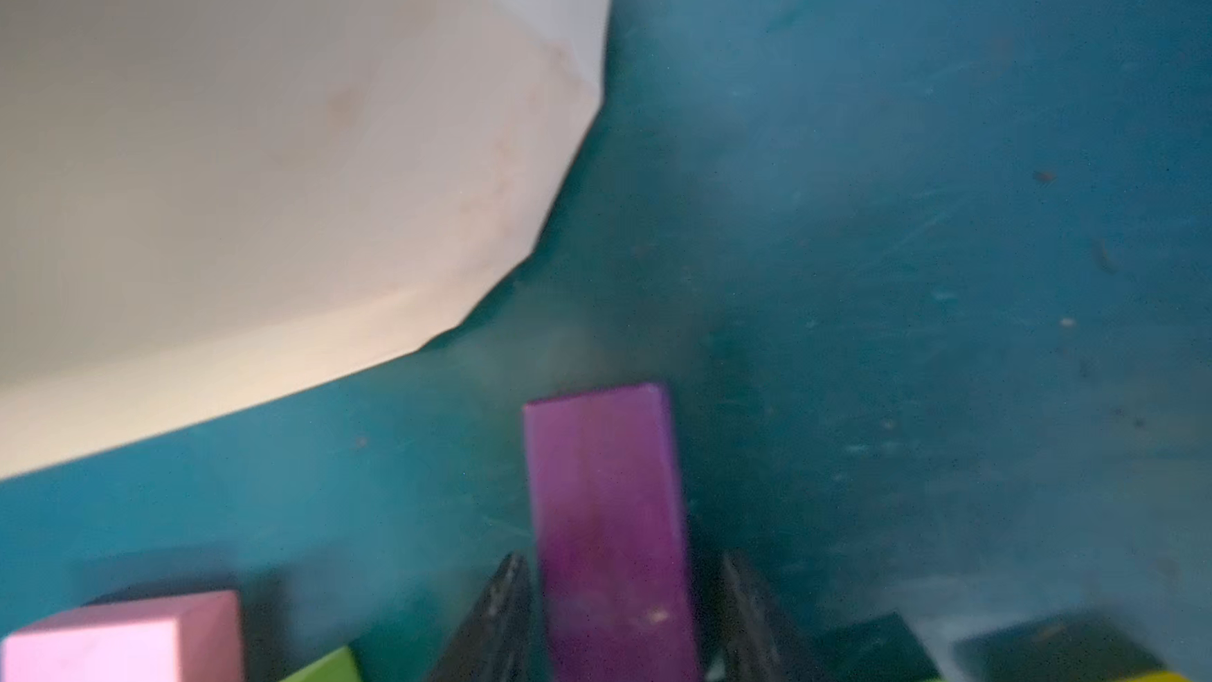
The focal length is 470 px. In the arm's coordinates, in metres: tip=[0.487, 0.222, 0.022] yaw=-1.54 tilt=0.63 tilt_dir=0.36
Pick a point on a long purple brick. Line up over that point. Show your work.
Long purple brick: at (605, 503)
Where the gripper would land: (617, 585)
Gap right in the picture ≈ 0.001 m
Gap up in the picture ≈ 0.017 m
Picture right, in the arm's axes = (cos(yaw), sin(yaw)) = (cos(-1.54), sin(-1.54)) = (0.031, -1.000)
Picture up, in the arm's axes = (-sin(yaw), cos(yaw)) = (1.000, 0.031)
Move = gap right * picture right + gap up * picture up = 0.001 * (0.031, -1.000) + 0.017 * (1.000, 0.031) = (0.017, 0.000) m
Goal = tip + move = (0.487, 0.222) + (0.017, 0.000) = (0.504, 0.222) m
Length of the move = sqrt(0.017^2 + 0.000^2) = 0.017 m
Already lined up (within 0.02 m)? 0.017 < 0.02, so yes
